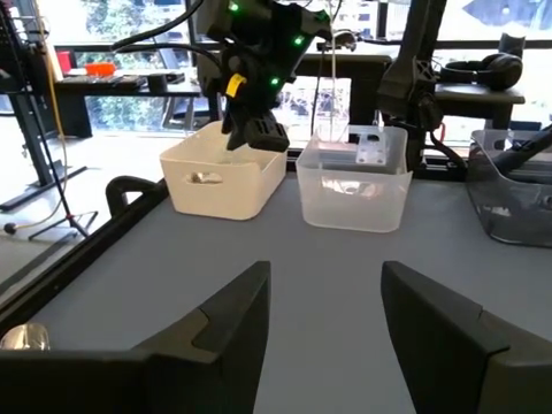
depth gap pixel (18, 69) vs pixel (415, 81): 1.398 m
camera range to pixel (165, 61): 2.721 m
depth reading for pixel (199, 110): 2.547 m
